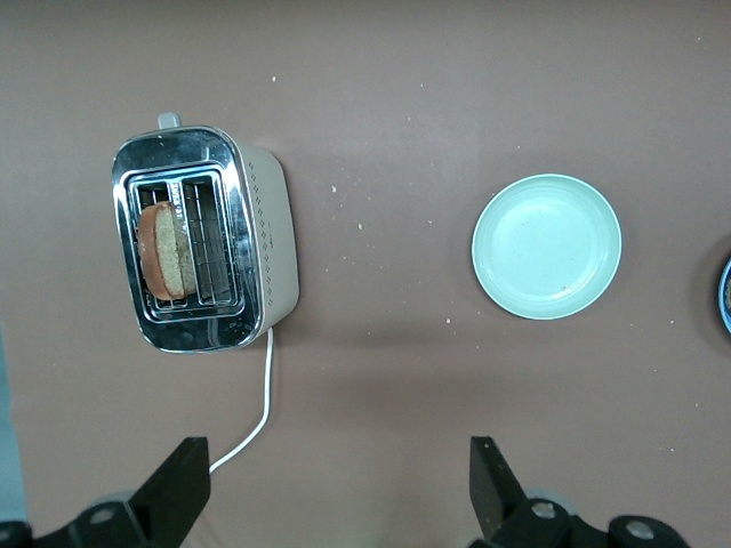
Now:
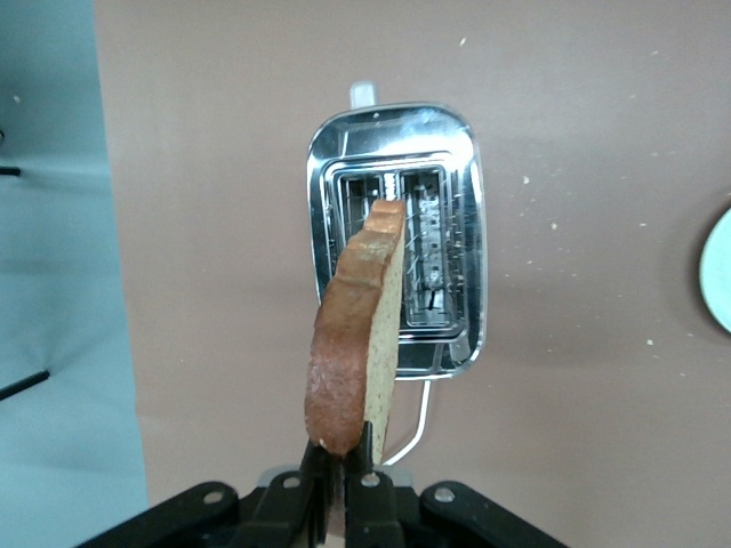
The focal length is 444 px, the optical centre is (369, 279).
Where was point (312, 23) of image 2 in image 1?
[152, 66]
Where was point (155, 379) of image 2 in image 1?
[31, 383]
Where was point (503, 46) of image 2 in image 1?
[305, 81]
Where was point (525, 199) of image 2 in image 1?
[335, 205]
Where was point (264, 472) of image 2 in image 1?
[136, 464]
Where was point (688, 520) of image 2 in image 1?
hidden
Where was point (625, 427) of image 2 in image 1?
[438, 397]
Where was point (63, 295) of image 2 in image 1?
out of view
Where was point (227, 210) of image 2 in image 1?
[90, 225]
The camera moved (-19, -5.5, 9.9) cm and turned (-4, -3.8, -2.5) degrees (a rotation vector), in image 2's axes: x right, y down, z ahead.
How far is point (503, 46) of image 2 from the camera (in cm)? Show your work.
In image 1: (305, 81)
Lens distortion: small
With the camera's turn undone = (305, 81) rotated by (4, 3.8, 2.5) degrees = (343, 42)
Shift in x = 343 - 503 = -160 px
Pixels from centre = 343 - 369 = -26 px
Depth = (focal length * move right - pixels from centre * move ahead) / shift = (444 * (-19) - (-26) * 9.9) / (-160) = (-8436 - (-257.4)) / (-160) = -8178.6 / (-160) = 51.1 cm
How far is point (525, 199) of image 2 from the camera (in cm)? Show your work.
In image 1: (335, 205)
Lens distortion: small
With the camera's turn undone = (335, 205) rotated by (4, 3.8, 2.5) degrees = (368, 172)
Shift in x = 368 - 525 = -157 px
Pixels from centre = 368 - 369 = -1 px
Depth = (focal length * move right - pixels from centre * move ahead) / shift = (444 * (-19) - (-1) * 9.9) / (-157) = (-8436 - (-9.9)) / (-157) = -8426.1 / (-157) = 53.7 cm
